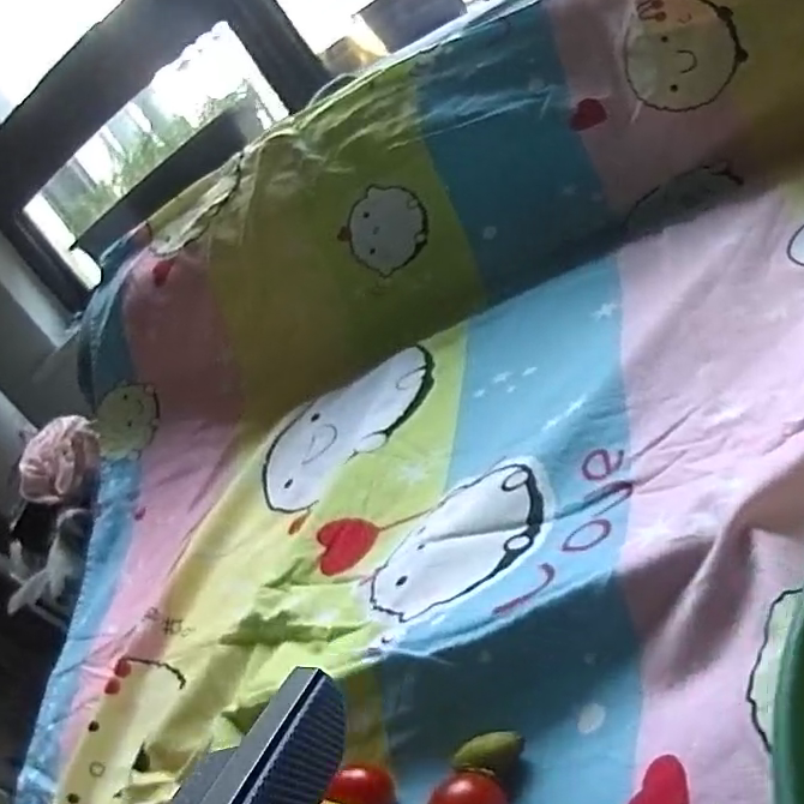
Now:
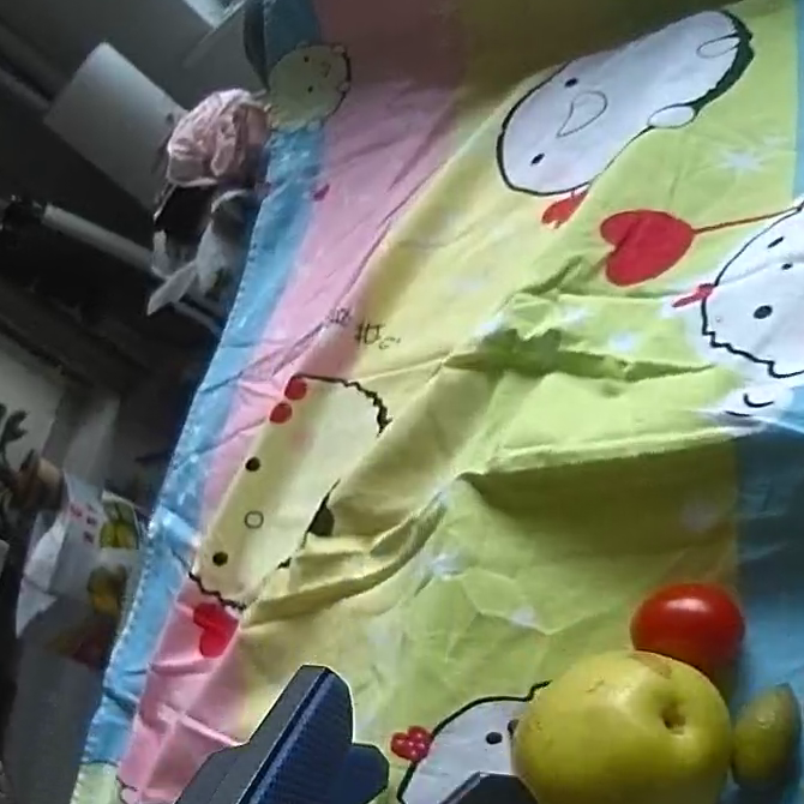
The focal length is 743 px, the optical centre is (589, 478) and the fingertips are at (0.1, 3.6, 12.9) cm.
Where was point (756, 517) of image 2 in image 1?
[393, 715]
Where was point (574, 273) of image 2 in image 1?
[299, 569]
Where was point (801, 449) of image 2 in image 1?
[407, 664]
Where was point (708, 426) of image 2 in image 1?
[357, 660]
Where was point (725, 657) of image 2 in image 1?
out of view
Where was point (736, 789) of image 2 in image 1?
out of view
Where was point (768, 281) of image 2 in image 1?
[408, 559]
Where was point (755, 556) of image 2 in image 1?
[398, 741]
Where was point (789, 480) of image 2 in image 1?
[406, 687]
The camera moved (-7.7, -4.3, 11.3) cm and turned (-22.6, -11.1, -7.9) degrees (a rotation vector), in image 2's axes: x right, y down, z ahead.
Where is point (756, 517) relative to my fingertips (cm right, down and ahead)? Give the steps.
Same point in image 1: (393, 715)
Lens distortion: too large to triangulate
Estimated depth ≈ 21.5 cm
Right of the camera = (x − centre x) × depth ÷ focal length = (756 − 589) × 21.5 ÷ 743 = 4.8 cm
Down from the camera = (y − centre y) × depth ÷ focal length = (517 − 478) × 21.5 ÷ 743 = 1.1 cm
Offset = (right, down, depth) − fingertips = (4.8, 1.1, 21.5) − (0.1, 3.6, 12.9) = (4.7, -2.5, 8.6) cm
Between the fingers? no
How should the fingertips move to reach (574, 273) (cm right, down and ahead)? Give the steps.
Same point in image 1: (299, 569)
Lens distortion: too large to triangulate
Estimated depth ≈ 30.6 cm
Right of the camera ≈ -0.6 cm
Down from the camera ≈ -8.7 cm
Offset = (right, down, depth) − fingertips = (-0.6, -8.7, 30.6) − (0.1, 3.6, 12.9) = (-0.7, -12.3, 17.7) cm
Between the fingers? no
